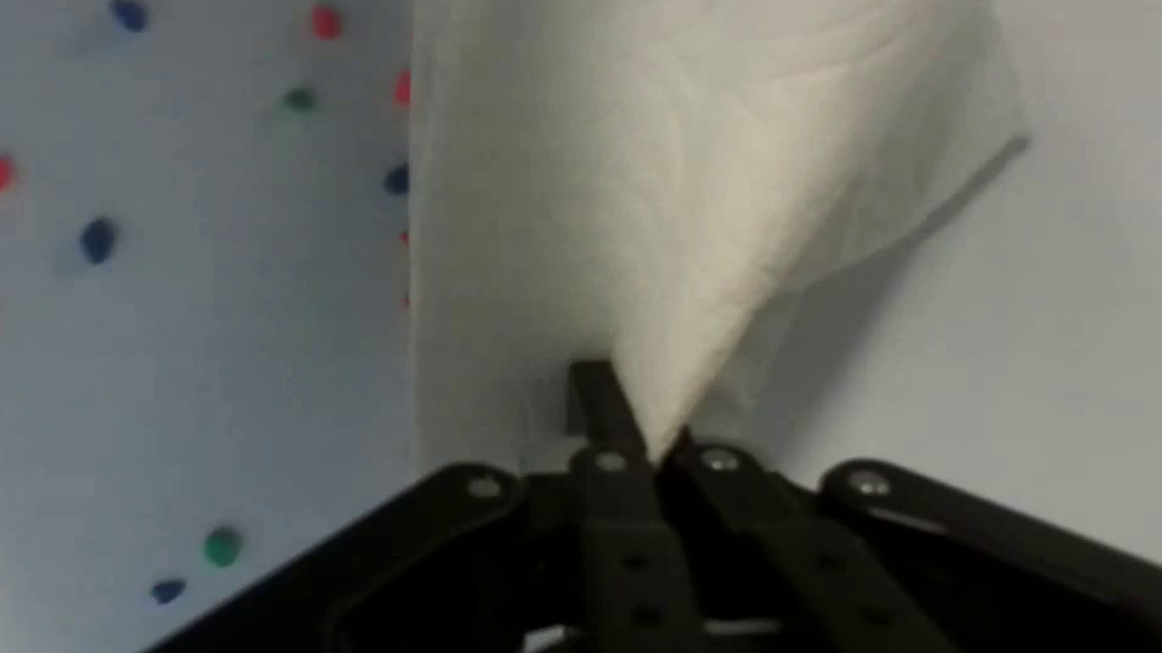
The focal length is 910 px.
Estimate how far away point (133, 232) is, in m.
0.159
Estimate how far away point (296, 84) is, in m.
0.151
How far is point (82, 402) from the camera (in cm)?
17.0
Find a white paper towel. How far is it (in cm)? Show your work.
Pixel: (717, 96)
Endpoints: (414, 164), (984, 164)
Apparent size = 984 − 414 = 570 px
Real size ≈ 10.1 cm
Depth = focal length × real size ÷ apparent size = 910 × 10.1 ÷ 570 = 16.1 cm
